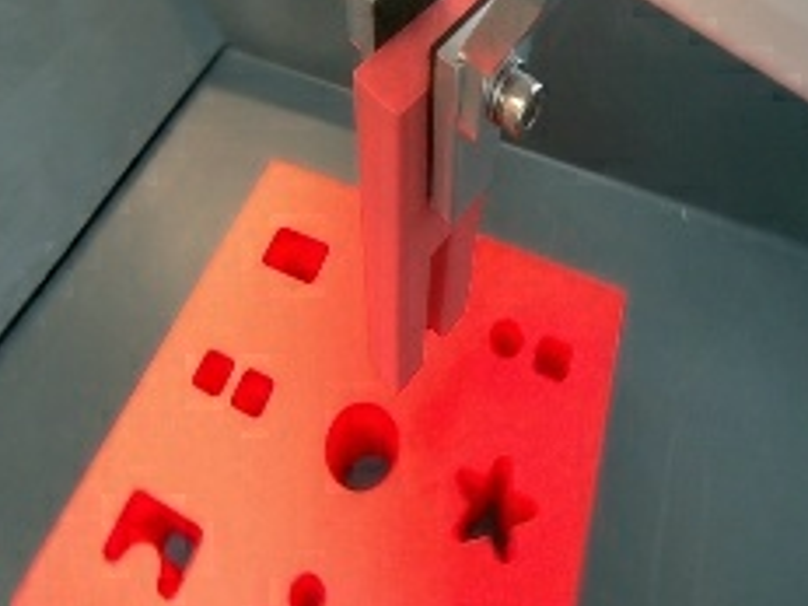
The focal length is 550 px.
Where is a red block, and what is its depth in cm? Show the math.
Location: (344, 548)
Opposite edges: (127, 405), (580, 573)
Size in the image = √((580 − 127)² + (573 − 405)²) = 483 px
True size ≈ 22.9 cm
Distance from the camera = focal length × true size ÷ size in the image = 550 × 22.9 ÷ 483 = 26.1 cm
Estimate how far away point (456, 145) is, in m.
0.126
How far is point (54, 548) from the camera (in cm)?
25.0
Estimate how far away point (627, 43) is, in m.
0.360
